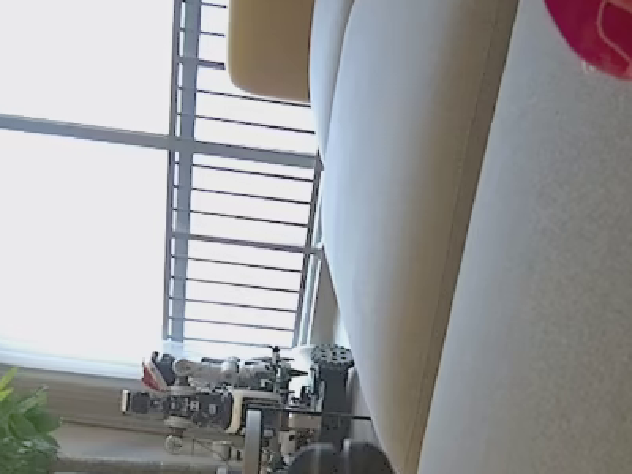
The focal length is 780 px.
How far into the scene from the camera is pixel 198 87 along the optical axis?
416.6 cm

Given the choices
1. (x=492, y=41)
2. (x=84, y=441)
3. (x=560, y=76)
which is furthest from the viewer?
(x=84, y=441)

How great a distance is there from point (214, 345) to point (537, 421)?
4.439 m

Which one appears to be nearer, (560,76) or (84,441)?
(560,76)

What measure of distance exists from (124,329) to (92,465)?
3.367 ft

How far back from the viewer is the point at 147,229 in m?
4.417

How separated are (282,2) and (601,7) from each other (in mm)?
2792

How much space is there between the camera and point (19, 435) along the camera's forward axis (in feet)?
12.011

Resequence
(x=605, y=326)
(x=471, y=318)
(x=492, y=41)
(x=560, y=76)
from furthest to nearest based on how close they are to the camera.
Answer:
(x=492, y=41)
(x=471, y=318)
(x=560, y=76)
(x=605, y=326)

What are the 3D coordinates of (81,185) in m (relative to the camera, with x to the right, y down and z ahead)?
(-1.257, -0.261, 4.332)

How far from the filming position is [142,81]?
4.167 metres

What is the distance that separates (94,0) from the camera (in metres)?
4.034

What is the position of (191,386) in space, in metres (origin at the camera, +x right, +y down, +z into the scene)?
(-0.532, 0.634, 3.283)

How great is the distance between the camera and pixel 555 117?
326mm

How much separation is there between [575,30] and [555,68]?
10.9 centimetres

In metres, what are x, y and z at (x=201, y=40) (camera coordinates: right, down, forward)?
(-0.558, -0.935, 4.080)

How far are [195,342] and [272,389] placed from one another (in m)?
1.456

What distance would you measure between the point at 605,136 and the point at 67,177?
169.32 inches

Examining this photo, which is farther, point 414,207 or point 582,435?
point 414,207

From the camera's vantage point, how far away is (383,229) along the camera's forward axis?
86.9cm

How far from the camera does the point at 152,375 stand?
3573 mm

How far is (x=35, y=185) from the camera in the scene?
433.3cm

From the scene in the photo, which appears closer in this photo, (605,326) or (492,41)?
(605,326)
